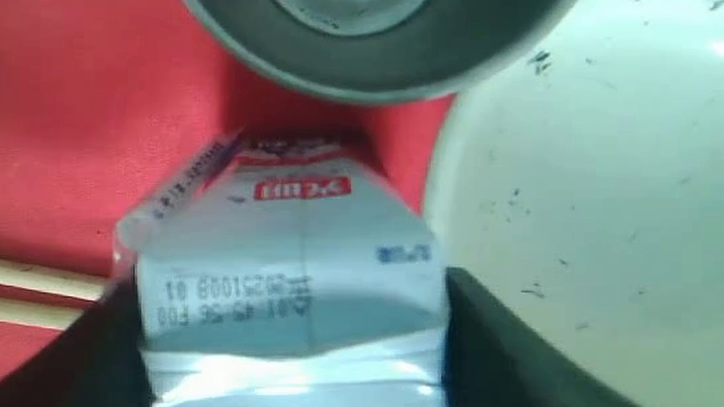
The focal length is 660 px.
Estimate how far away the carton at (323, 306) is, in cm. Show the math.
Real size ≈ 4.4 cm
Edge pixels: (140, 311), (447, 303)
Apparent size = √((447 - 140)² + (311 - 303)²) = 307 px
Depth = focal length · real size / apparent size = 660 · 4.4 / 307 = 9.5 cm
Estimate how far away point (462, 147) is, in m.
0.141
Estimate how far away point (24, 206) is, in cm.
19.9
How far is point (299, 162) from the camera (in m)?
0.133
